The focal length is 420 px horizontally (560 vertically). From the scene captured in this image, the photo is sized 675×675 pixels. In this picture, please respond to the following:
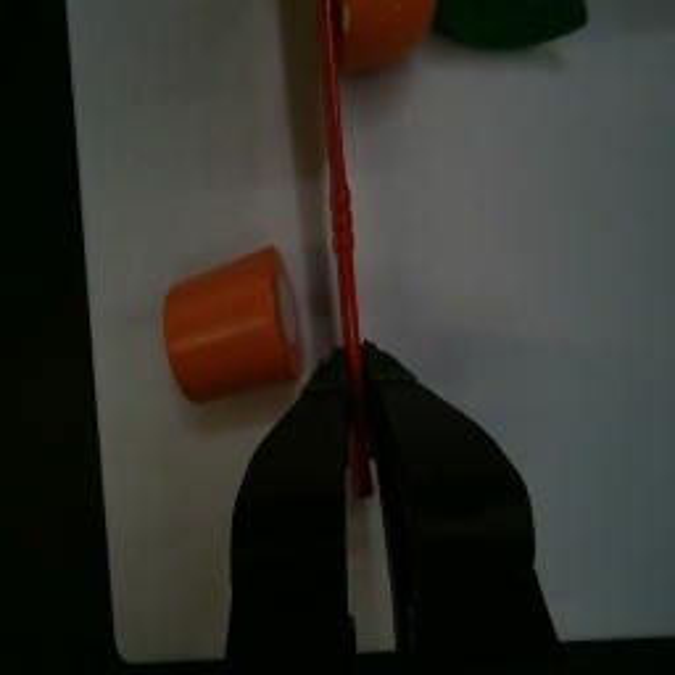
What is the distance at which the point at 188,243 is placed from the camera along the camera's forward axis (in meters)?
0.158

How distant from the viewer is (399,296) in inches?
6.06

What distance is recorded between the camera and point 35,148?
161 mm

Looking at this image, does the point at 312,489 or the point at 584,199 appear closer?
the point at 312,489

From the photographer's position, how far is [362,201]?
0.500 ft

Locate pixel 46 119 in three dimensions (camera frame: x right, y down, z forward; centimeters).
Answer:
(-11.4, -6.4, 16.0)

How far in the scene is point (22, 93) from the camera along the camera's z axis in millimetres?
161

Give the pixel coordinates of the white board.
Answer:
[526,241]

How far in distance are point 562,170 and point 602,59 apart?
0.032 m

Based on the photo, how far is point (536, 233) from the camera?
0.492 feet

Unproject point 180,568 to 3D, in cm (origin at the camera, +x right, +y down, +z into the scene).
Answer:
(-5.9, 6.5, 15.6)

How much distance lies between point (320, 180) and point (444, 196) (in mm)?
46

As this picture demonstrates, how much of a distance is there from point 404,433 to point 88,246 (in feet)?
0.450

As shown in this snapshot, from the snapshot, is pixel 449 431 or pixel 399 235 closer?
pixel 449 431

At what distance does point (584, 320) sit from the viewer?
14.8 cm

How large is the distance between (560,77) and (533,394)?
0.086 m

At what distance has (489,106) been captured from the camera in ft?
0.497

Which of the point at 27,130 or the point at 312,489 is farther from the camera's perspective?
the point at 27,130
